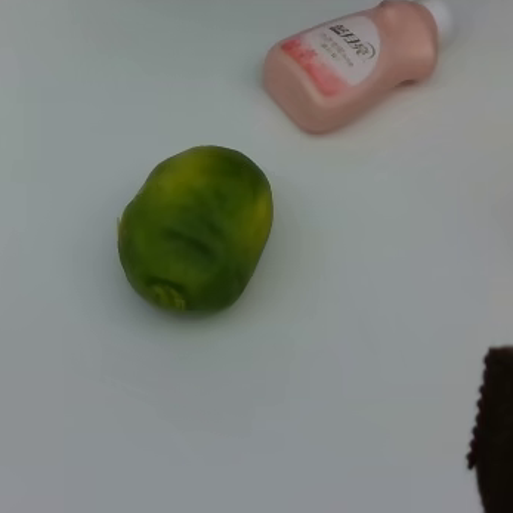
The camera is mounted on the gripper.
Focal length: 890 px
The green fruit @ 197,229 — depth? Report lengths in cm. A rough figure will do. ~36 centimeters
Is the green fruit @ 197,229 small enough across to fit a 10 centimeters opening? yep
